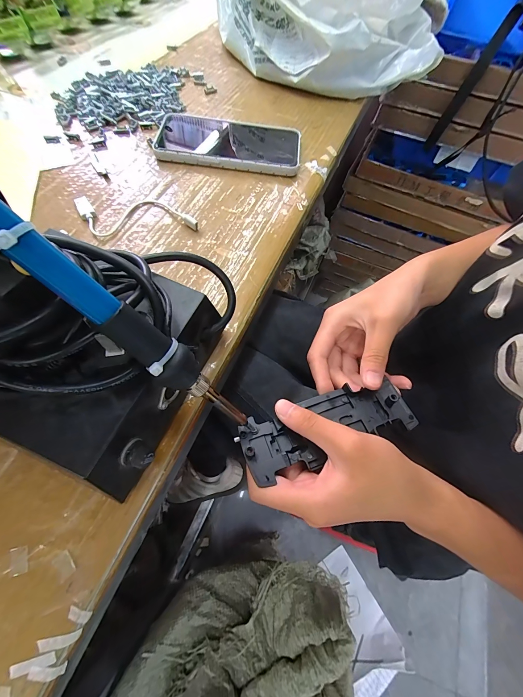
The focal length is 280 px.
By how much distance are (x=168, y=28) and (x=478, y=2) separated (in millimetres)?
643

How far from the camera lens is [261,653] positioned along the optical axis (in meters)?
0.362

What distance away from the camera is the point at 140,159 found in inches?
12.49

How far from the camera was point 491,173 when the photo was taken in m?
0.762

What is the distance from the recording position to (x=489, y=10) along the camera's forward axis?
23.62 inches

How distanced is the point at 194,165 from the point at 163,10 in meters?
0.485

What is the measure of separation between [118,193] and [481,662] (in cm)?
130.7

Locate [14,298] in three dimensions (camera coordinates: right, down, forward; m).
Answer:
(-0.099, -0.020, 0.113)

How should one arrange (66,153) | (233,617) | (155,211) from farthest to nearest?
(233,617), (66,153), (155,211)

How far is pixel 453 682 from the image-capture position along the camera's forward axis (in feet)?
2.362

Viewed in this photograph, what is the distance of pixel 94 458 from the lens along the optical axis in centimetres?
13.6

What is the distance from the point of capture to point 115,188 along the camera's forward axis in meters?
0.294

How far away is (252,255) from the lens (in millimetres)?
269

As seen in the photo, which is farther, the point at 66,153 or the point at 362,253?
the point at 362,253

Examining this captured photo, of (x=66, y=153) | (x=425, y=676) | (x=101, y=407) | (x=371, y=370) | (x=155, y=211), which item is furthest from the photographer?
(x=425, y=676)

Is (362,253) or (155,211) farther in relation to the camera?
(362,253)

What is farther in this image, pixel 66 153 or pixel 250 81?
pixel 250 81

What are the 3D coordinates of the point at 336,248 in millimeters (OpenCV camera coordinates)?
(275, -365, 1028)

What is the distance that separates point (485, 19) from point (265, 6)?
1.882ft

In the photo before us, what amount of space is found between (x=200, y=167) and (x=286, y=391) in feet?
0.952

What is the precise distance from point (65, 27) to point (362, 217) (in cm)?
79.3

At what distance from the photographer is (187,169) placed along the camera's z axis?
1.026ft

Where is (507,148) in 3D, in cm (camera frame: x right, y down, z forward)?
(58.2, -47.3, 66.4)
